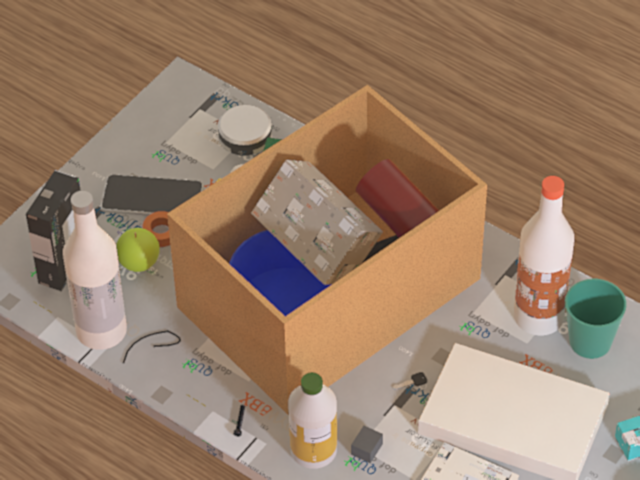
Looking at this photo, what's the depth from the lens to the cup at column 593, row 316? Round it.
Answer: Around 3.3 m.
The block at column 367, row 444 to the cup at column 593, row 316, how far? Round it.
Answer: I get 0.4 m.
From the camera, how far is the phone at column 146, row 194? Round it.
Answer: 3.4 m from the camera.
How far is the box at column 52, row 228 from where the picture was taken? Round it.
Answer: The camera is 3.2 m from the box at column 52, row 228.
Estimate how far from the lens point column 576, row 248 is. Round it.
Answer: Looks like 4.4 m.
